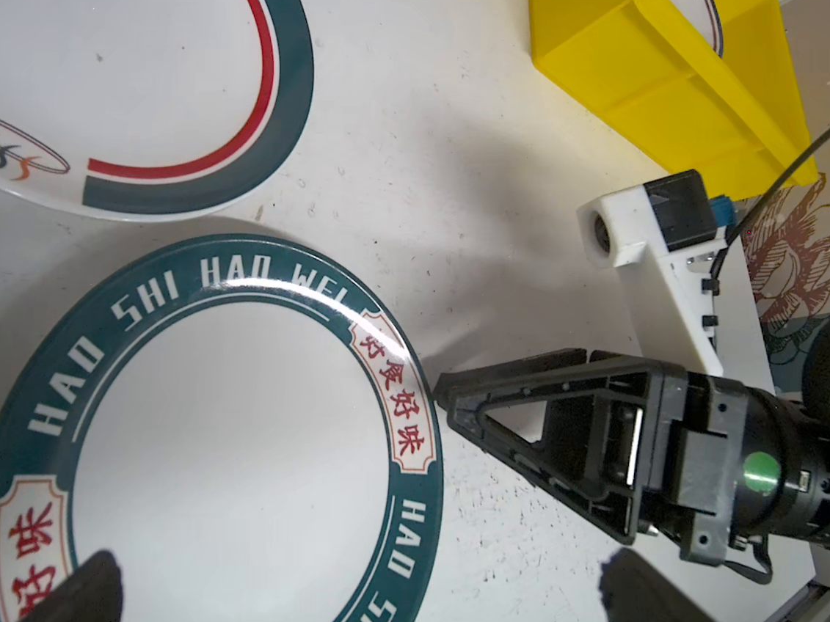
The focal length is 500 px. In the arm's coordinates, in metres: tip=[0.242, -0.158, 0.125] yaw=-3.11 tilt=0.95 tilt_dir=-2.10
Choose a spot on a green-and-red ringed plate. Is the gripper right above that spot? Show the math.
Green-and-red ringed plate: pixel (56, 28)
Where the gripper would land: (168, 519)
Offset right in the picture ~ -0.062 m
Offset up in the picture ~ 0.169 m
Picture right, in the arm's axes = (cos(yaw), sin(yaw)) = (cos(-3.11), sin(-3.11)) = (-1.000, -0.032)
Picture up, in the arm's axes = (-sin(yaw), cos(yaw)) = (0.032, -1.000)
Move = offset right * picture right + offset up * picture up = -0.062 * (-1.000, -0.032) + 0.169 * (0.032, -1.000) = (0.067, -0.167) m
Goal = tip + move = (0.242, -0.158) + (0.067, -0.167) = (0.309, -0.325) m
Distance to move = sqrt(0.067**2 + (-0.167)**2) = 0.180 m
Lined up (within 0.02 m)? 0.180 >= 0.02, so no
